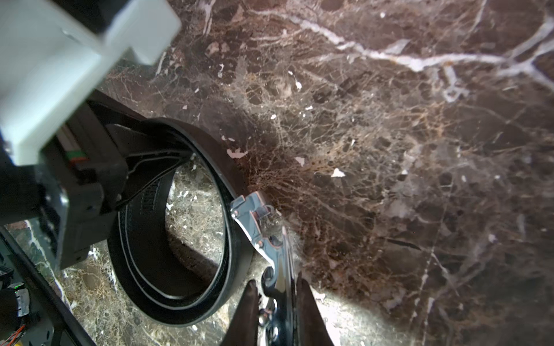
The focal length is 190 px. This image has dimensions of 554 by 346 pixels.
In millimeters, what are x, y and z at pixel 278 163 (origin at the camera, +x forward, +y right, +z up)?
(151, 3, 10)

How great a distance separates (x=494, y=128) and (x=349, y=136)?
7.4 centimetres

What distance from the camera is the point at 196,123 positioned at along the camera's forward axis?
0.185 metres

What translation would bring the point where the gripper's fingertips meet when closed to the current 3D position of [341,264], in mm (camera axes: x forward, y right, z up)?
(33, 44, -3)

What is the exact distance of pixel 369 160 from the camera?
12.8cm

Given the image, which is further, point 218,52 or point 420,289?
point 218,52

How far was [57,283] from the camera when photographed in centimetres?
25.4

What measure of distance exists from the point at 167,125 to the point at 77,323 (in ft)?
0.895

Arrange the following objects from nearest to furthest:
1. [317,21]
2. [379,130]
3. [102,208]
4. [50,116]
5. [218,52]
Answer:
[50,116], [102,208], [379,130], [317,21], [218,52]

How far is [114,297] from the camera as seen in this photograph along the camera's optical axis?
0.208 meters

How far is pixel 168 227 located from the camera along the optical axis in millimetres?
187

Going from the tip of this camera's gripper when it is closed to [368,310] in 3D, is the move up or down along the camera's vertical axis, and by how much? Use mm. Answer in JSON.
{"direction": "down", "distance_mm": 26}

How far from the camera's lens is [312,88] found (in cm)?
14.7

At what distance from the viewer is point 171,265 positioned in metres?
0.175

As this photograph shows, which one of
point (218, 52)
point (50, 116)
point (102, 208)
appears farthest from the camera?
point (218, 52)

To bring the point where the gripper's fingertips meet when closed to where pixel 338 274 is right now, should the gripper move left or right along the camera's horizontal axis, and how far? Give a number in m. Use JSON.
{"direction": "right", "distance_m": 0.042}

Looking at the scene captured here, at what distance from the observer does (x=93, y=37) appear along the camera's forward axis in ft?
0.219

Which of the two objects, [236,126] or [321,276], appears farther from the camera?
[236,126]

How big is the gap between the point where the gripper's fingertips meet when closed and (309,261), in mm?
48

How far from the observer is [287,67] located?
0.510ft

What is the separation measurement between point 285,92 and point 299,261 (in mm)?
119

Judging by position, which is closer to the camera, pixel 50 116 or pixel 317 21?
pixel 50 116

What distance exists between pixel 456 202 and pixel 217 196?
162 millimetres

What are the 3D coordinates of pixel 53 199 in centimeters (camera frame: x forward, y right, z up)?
(8.8, -10.0, -0.9)

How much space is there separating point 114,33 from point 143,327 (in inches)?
9.14

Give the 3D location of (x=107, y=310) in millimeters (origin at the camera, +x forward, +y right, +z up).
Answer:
(211, -181, -135)

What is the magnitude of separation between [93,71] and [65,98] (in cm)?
1.3
